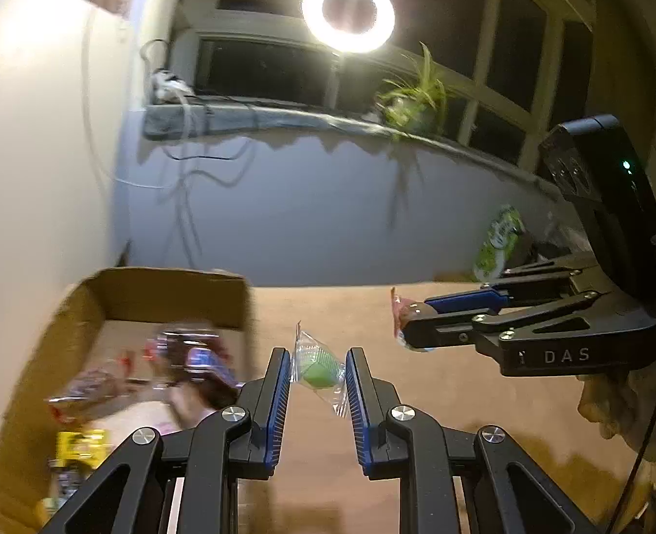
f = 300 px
nearest to cam (the point at 498,437|the point at 303,391) = the point at 498,437
camera-to-point at 296,188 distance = 718 millimetres
the point at 379,67 depth value = 1267 millimetres
closer to camera (the point at 100,136 vs the point at 282,398) = the point at 282,398
the point at 369,65 camera distance = 1251 millimetres
d(the point at 379,67, the point at 303,391) = 1544 millimetres
